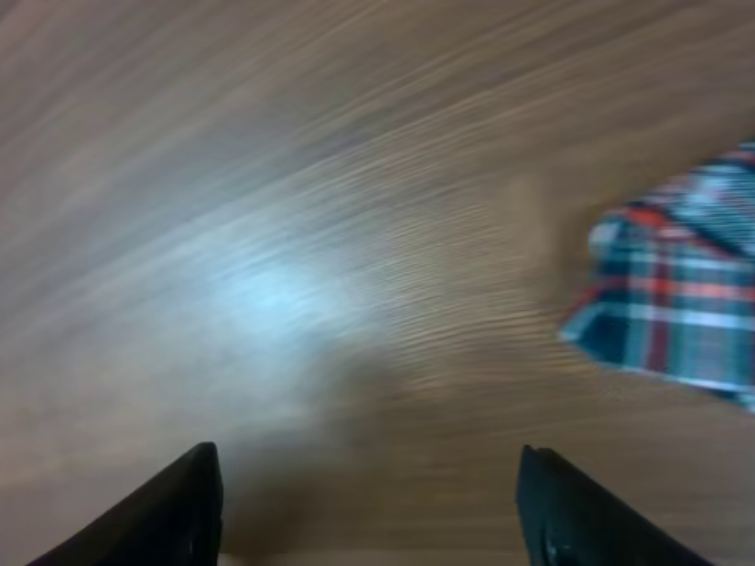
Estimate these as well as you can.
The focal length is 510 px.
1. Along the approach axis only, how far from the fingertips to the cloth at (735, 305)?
10.6 cm
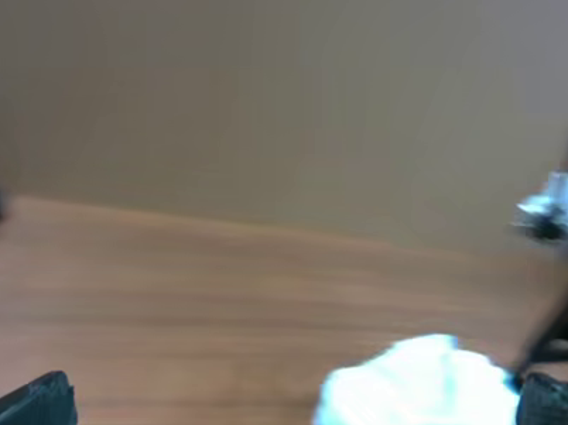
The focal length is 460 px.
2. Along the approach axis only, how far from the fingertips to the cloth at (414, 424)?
16.3 cm
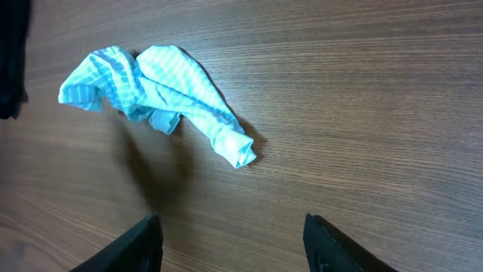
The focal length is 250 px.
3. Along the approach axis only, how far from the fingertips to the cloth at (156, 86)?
24.3 cm
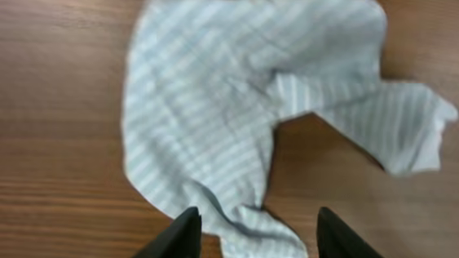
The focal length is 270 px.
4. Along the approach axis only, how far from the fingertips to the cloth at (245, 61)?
12.8 cm
